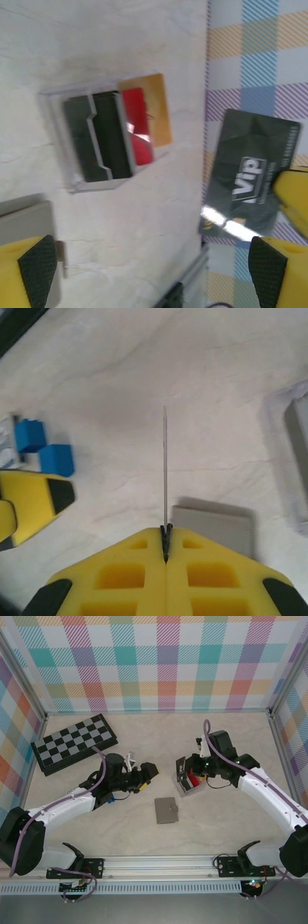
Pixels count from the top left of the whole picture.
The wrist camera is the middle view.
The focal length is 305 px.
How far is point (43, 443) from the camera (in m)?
0.439
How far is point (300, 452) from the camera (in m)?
0.251
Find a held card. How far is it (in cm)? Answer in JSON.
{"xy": [215, 525], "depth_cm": 27.4}
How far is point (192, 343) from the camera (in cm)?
31.8
